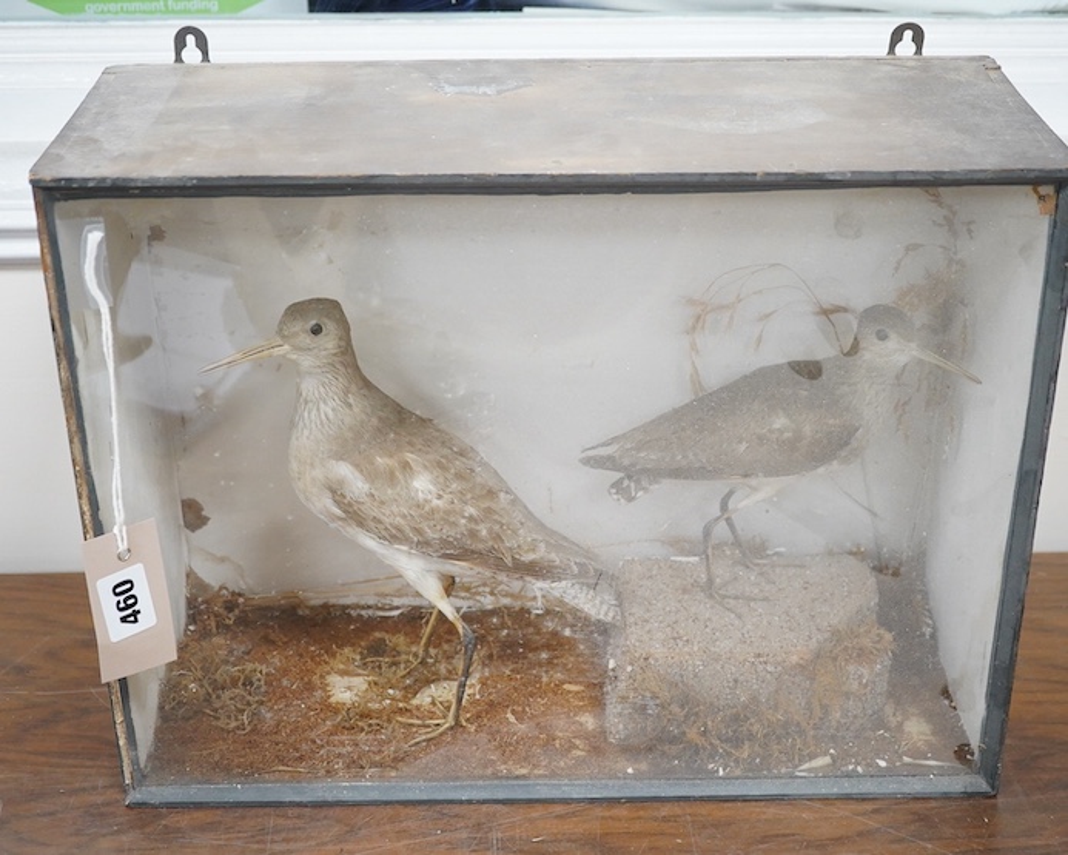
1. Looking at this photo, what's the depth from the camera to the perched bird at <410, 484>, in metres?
1.087 metres
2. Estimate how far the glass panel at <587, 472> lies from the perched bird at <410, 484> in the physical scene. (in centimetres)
10.0 centimetres
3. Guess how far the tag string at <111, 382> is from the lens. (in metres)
1.022 metres
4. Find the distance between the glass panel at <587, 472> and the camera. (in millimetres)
1117 millimetres
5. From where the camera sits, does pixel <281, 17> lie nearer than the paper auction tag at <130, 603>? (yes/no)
no
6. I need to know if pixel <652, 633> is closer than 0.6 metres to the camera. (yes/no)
no
